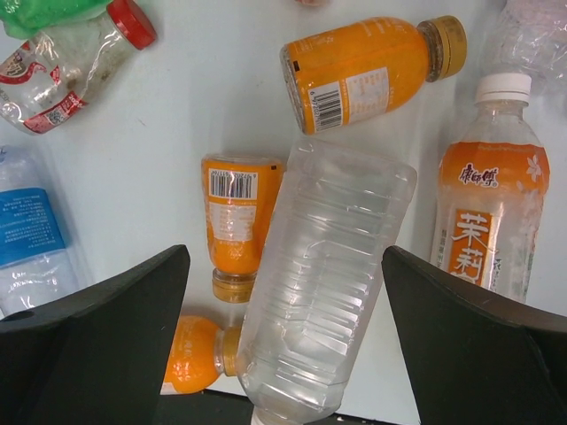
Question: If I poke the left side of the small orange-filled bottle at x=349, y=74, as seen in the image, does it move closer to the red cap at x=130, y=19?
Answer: No.

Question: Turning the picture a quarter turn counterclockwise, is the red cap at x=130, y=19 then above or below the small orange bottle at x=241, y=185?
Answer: Below.

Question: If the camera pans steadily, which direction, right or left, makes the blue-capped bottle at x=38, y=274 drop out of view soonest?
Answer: Right.

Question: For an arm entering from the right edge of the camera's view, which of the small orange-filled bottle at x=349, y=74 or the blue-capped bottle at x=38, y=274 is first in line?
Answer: The small orange-filled bottle.

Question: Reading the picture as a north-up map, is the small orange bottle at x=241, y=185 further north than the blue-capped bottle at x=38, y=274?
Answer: Yes.

